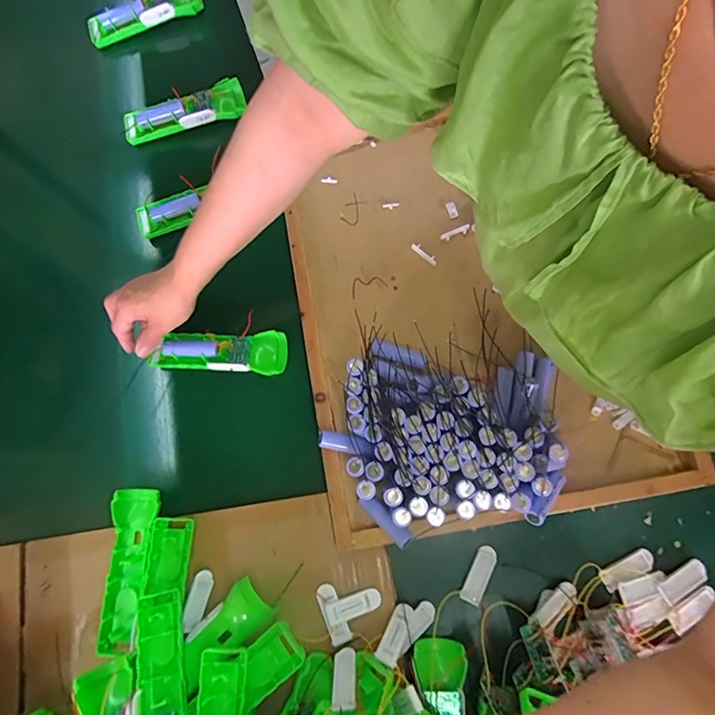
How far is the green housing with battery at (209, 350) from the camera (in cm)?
52.8
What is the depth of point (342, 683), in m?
0.406
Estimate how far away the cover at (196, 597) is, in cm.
46.5
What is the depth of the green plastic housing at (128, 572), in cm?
48.2
